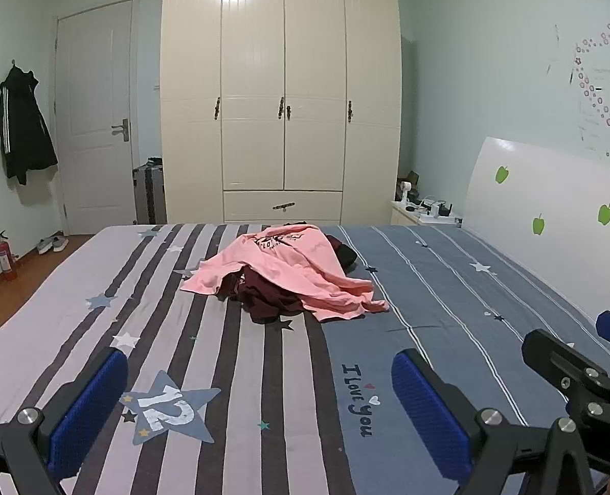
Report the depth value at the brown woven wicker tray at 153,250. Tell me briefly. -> I don't see the brown woven wicker tray anywhere in the frame.
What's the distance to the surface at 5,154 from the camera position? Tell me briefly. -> About 1.46 metres.
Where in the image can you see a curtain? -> The camera can't see the curtain from here.
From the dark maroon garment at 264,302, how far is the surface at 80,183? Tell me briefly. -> It's about 2.57 metres.
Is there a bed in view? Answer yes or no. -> Yes
